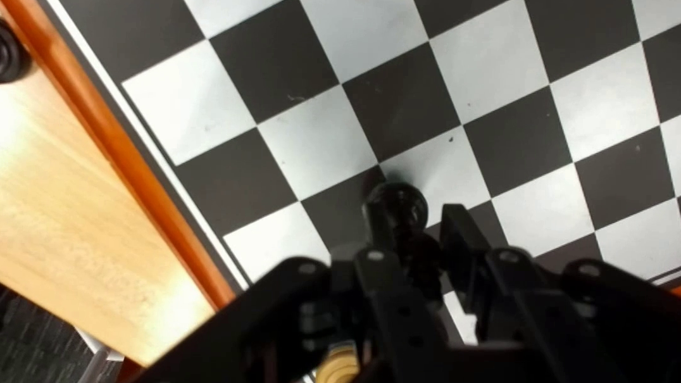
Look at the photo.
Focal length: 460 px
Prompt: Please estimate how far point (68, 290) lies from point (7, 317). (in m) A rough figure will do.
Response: 1.47

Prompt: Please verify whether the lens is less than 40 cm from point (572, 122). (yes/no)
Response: yes

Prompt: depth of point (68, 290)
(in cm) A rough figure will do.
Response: 24

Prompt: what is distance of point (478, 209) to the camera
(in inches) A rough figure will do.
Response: 9

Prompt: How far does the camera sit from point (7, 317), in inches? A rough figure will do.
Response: 55

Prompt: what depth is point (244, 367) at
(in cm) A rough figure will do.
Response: 9

